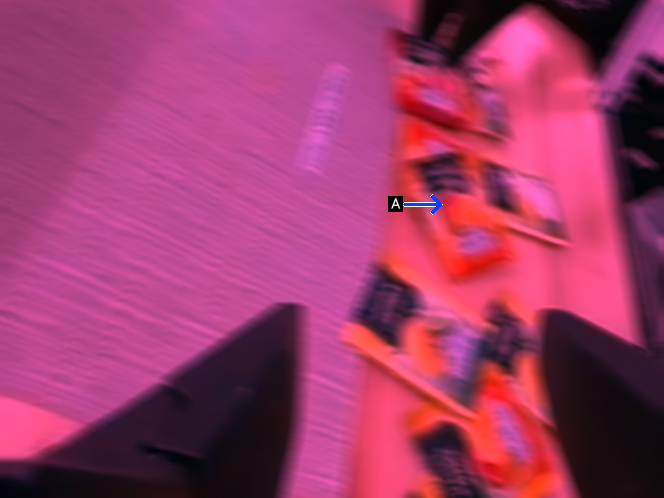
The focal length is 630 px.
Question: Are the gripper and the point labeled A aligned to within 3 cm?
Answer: No.

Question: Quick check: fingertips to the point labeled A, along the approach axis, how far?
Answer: 26.8 cm.

